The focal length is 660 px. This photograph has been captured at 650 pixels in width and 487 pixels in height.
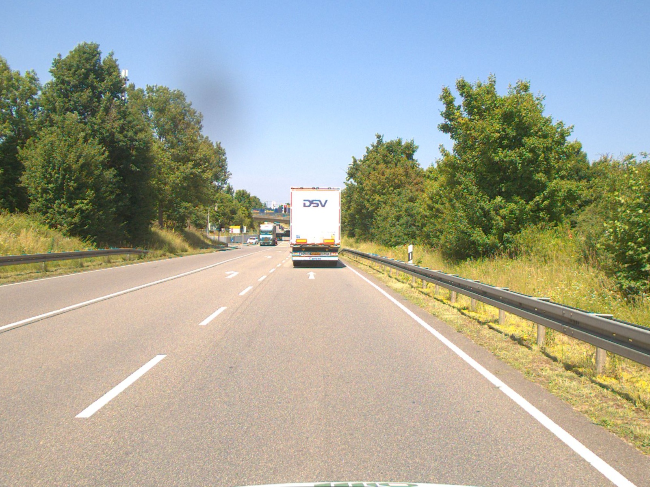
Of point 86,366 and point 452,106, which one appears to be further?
point 452,106

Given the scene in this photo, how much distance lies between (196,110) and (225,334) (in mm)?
63879

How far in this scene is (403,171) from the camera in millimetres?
69651

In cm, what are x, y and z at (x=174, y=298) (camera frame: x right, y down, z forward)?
(-366, 128, 1595)

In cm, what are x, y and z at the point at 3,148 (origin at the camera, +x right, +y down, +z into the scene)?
(-2601, -733, 5328)

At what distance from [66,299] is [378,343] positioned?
9105 mm

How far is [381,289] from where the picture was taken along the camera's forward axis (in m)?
19.4

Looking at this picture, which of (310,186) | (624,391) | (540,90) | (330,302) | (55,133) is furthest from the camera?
(55,133)

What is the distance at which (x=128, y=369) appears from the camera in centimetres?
758

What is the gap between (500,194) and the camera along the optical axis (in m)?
27.8

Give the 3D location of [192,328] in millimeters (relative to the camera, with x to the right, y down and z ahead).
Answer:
(-2199, 1343, 10898)

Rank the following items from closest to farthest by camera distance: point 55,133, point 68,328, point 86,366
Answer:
point 86,366
point 68,328
point 55,133

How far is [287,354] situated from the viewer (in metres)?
8.54

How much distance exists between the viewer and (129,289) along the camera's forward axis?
60.7ft

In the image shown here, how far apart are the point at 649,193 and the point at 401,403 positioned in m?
8.59

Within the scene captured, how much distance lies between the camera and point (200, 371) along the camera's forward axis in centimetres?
758

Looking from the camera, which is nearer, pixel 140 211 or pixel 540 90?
pixel 540 90

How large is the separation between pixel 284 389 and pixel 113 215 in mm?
38958

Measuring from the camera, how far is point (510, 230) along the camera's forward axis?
2666 centimetres

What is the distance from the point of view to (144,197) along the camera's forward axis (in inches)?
1933

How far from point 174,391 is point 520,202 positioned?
20.2 metres

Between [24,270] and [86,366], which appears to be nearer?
[86,366]

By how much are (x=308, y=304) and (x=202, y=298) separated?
2901mm
